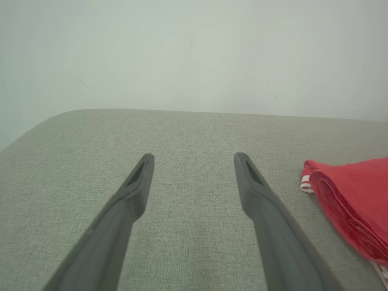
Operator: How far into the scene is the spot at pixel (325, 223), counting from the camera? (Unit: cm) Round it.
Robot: Roughly 20 centimetres.
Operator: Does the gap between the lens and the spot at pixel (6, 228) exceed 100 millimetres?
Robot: Yes
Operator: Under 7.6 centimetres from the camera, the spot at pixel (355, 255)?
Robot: No
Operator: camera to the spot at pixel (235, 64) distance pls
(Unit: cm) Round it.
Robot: Around 57 centimetres.
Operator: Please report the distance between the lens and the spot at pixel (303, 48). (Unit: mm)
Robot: Roughly 554 millimetres.
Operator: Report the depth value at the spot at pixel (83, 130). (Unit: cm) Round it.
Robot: It's roughly 36 centimetres from the lens.
